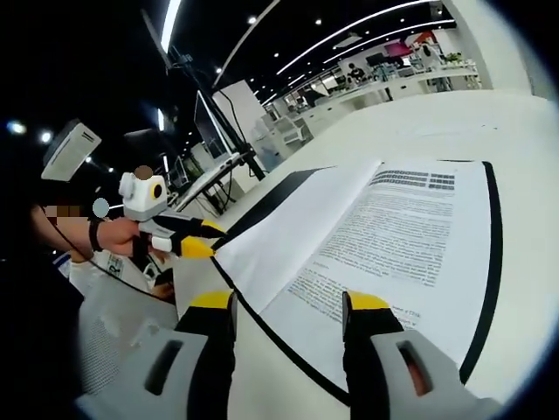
Operator: Does the printed page at pixel (403, 227) appear closer to the camera than the surface at (382, 164) in this picture? True or false?
Robot: True.
Operator: Please estimate how far the surface at (182, 328) lies from the printed page at pixel (403, 227). In metres, please.
Robot: 0.197 metres.
Operator: Is the surface at (404, 144) more distant from the camera than 0.16 metres? True or false?
Robot: True.
Operator: How much further away from here is the surface at (275, 185) than the surface at (187, 227)? In metres, please.
Robot: 0.229 metres.
Operator: Camera distance of the surface at (416, 147)? In metres, please.
Robot: 0.274 metres.
Operator: Can you tell if the surface at (242, 354) is closer to the camera than the surface at (182, 328)? True or false?
Robot: False.
Operator: need distance the surface at (275, 185) to the surface at (404, 144)
In metres, please.
Robot: 0.349 metres.
Operator: How far apart, point to point, are the surface at (382, 164) and the surface at (242, 354)? In metres, please.
Robot: 0.341 metres.
